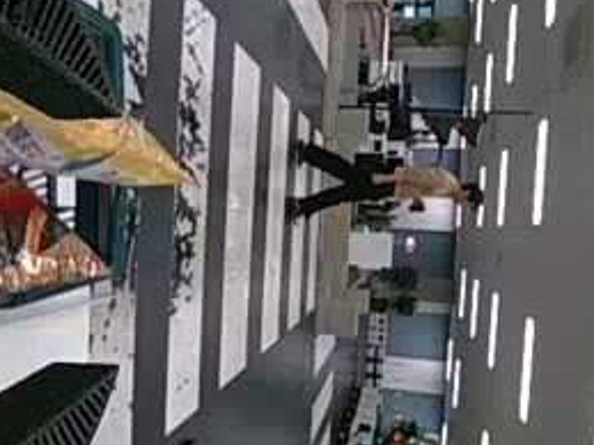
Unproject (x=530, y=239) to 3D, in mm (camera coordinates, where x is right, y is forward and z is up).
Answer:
(2962, 6293, -222)

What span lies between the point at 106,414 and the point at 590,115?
4612 mm

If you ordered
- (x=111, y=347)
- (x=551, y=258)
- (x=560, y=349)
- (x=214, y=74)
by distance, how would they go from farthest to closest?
(x=551, y=258), (x=560, y=349), (x=214, y=74), (x=111, y=347)

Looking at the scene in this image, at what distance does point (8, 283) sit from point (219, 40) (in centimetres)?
290.5

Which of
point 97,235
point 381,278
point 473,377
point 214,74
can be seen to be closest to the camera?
point 97,235

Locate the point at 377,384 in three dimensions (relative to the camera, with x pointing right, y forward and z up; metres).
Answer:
(2.335, 14.307, -4.716)

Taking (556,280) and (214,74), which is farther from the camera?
(556,280)

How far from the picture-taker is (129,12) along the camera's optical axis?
6.638 ft

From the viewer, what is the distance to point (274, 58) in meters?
4.081

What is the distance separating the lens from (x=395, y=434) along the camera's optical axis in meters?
10.429

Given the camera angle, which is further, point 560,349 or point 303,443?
point 303,443

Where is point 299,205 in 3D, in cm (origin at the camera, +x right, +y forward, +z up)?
(2.5, 528.9, 17.8)

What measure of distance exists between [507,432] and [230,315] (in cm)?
523.9

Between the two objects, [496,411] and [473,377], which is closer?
[496,411]

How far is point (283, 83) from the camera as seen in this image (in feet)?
14.368

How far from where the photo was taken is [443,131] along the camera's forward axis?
6.361 meters

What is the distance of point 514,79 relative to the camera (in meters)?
7.803

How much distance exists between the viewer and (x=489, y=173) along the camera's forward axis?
968.0 cm

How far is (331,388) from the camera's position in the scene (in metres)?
8.523

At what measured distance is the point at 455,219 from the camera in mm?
14642

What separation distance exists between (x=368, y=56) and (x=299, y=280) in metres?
5.861

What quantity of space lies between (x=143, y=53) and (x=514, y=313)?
251.68 inches

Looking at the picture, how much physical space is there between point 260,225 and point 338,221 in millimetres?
3618
